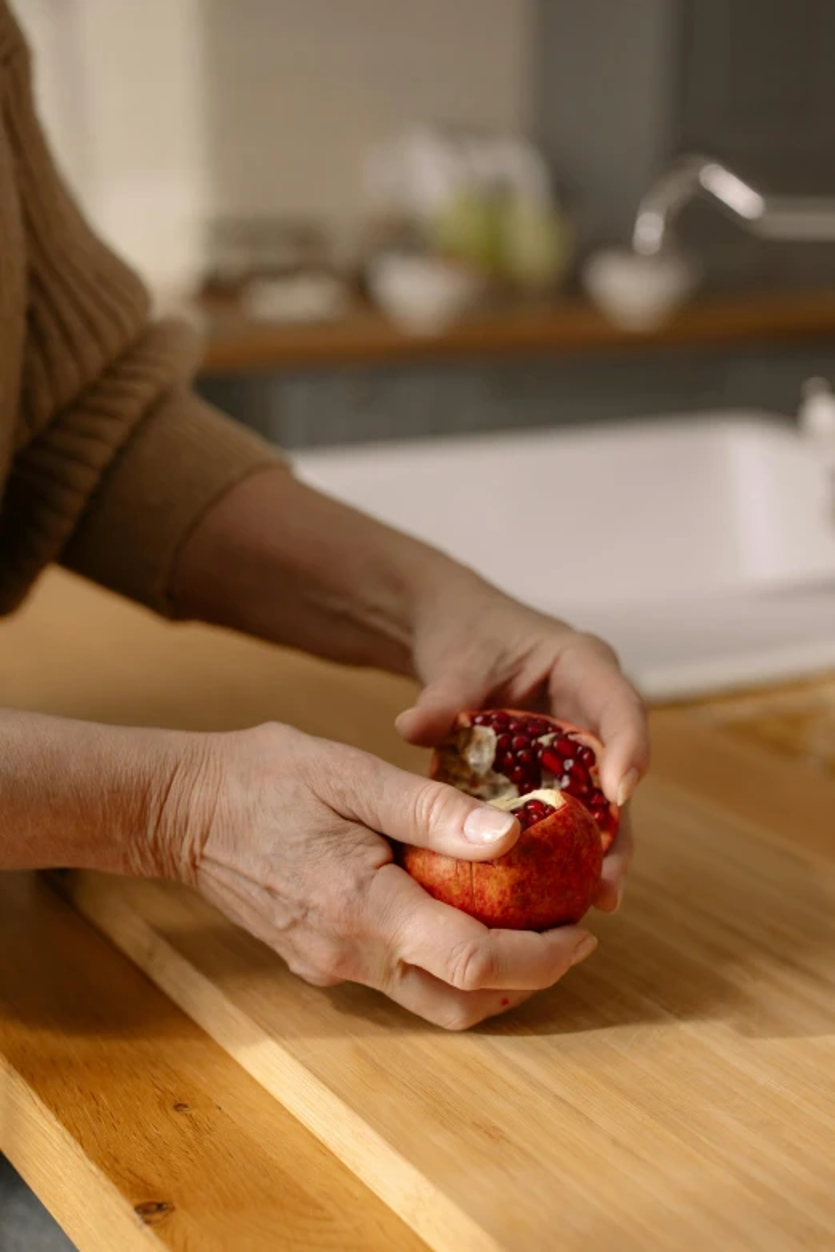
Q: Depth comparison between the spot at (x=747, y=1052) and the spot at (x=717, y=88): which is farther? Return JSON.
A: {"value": "spot at (x=717, y=88)"}
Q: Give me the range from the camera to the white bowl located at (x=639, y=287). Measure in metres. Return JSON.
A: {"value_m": 2.320}
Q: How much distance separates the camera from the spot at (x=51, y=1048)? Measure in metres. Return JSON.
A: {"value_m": 0.723}
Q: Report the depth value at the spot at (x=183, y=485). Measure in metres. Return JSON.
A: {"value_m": 0.934}
